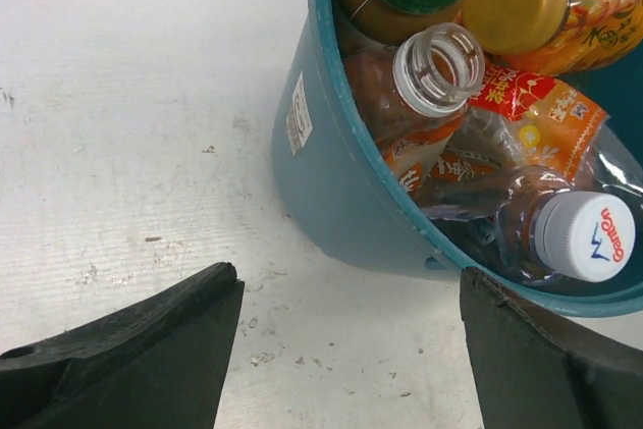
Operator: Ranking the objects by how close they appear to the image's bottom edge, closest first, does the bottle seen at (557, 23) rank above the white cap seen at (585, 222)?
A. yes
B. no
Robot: B
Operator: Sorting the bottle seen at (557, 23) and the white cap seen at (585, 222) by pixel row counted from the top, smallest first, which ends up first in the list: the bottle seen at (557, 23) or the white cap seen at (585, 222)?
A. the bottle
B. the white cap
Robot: A
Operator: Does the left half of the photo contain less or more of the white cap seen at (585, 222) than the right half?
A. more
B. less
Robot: B
